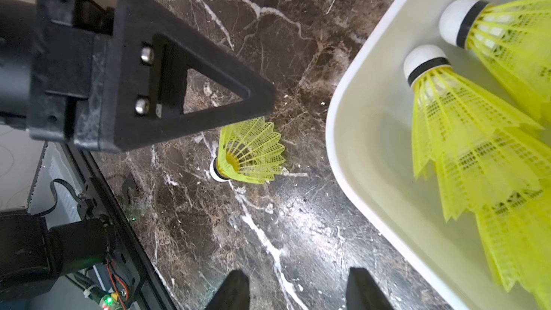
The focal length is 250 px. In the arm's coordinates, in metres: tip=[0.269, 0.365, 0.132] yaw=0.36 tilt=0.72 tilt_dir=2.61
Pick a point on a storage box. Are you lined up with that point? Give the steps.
Storage box: at (340, 110)
Spot straight below the gripper: (372, 217)
Error right in the picture: about -0.002 m
Error up in the picture: about 0.070 m
Picture right, in the arm's axes = (cos(yaw), sin(yaw)) = (cos(0.36), sin(0.36)) = (0.936, 0.352)
Picture up, in the arm's axes = (-sin(yaw), cos(yaw)) = (-0.352, 0.936)
Move = error right * picture right + error up * picture up = -0.002 * (0.936, 0.352) + 0.070 * (-0.352, 0.936) = (-0.027, 0.065) m
New position = tip + move = (0.269, 0.365) + (-0.027, 0.065) = (0.242, 0.430) m
Distance to move = sqrt((-0.027)^2 + 0.065^2) = 0.070 m
Lined up (within 0.02 m)? 0.070 >= 0.02, so no
